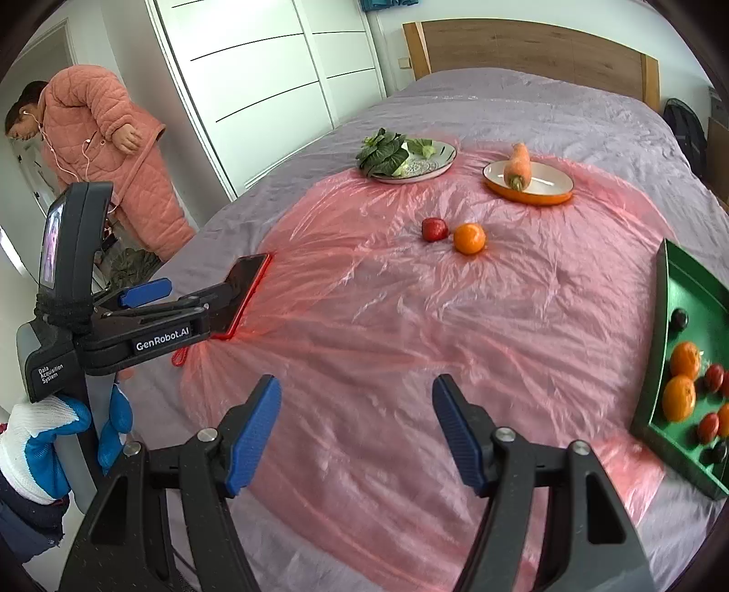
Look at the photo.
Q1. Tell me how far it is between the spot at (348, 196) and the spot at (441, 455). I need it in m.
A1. 0.418 meters

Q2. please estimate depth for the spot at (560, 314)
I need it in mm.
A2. 226 millimeters

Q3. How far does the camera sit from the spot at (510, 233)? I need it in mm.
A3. 316 millimeters

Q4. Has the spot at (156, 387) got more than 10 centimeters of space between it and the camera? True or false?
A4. True

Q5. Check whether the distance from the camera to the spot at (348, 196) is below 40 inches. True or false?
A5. True

